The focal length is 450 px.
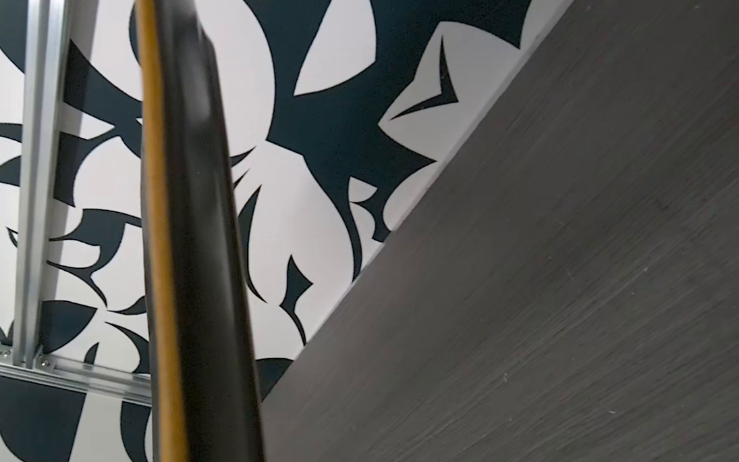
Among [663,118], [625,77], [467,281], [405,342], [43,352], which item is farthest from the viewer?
[43,352]

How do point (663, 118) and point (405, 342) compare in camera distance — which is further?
point (405, 342)

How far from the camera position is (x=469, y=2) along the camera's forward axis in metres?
0.457

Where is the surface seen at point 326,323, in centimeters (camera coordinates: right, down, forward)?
(-6.3, 12.2, 62.9)

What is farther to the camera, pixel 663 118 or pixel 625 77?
pixel 625 77

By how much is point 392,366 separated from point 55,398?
54.7 centimetres

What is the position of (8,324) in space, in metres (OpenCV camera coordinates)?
(-0.545, 0.132, 0.573)

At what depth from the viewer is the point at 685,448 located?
27.4 cm

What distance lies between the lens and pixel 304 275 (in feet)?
2.059

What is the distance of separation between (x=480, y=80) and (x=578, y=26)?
0.099m

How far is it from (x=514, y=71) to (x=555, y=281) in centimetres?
22.7

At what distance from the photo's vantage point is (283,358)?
733 millimetres

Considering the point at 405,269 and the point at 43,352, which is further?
the point at 43,352

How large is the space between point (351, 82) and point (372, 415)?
0.322 m

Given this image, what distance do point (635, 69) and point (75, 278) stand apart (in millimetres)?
622

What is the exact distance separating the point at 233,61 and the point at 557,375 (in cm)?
36.8

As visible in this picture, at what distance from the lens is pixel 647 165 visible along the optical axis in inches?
13.36

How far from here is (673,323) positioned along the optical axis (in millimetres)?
297

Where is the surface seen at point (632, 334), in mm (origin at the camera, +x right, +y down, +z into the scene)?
(146, 58, 313)

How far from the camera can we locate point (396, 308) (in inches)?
19.95

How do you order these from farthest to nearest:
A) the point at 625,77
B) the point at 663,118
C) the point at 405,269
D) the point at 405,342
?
the point at 405,269, the point at 405,342, the point at 625,77, the point at 663,118

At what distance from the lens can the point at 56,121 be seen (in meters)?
0.401

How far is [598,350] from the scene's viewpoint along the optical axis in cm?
32.4
